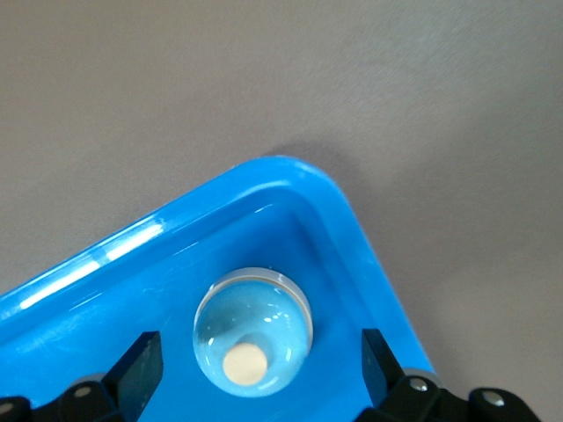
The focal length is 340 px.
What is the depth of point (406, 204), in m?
0.186
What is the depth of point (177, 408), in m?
0.206
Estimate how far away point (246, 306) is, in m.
0.161
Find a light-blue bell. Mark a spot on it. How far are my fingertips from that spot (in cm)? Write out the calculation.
Where the fingertips would meet: at (261, 336), depth ≈ 16.4 cm
Light-blue bell: at (252, 332), depth ≈ 15.7 cm
Forward = object depth - fingertip depth = 15.7 - 16.4 = -0.7 cm
Right of the fingertips ≈ -0.3 cm
Down from the fingertips ≈ -0.4 cm
Total distance = √(forward² + right² + down²) = √((-0.7)² + (-0.3)² + (-0.4)²) = 0.9 cm
